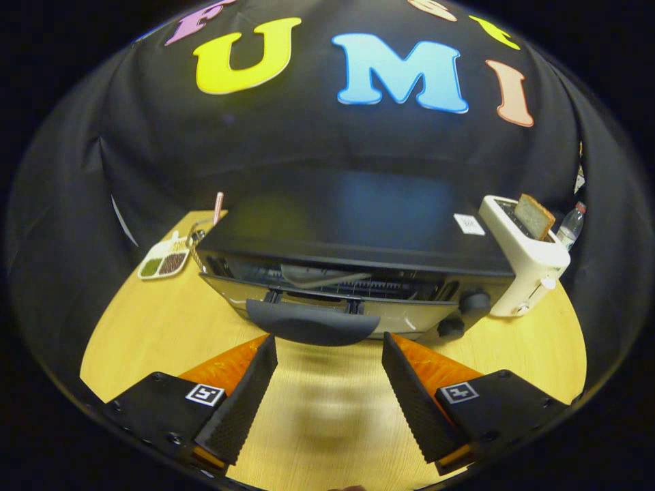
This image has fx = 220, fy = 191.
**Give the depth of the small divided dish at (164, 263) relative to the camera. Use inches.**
16.3 inches, roughly.

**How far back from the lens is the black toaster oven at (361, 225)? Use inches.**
It's about 8.7 inches away.

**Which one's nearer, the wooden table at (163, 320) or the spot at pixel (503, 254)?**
The spot at pixel (503, 254) is closer.

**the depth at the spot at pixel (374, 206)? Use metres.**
Approximately 0.253 metres.

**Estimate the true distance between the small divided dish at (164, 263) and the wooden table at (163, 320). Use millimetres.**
Just about 180 millimetres.

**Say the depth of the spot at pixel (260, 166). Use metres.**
It's 0.559 metres away.

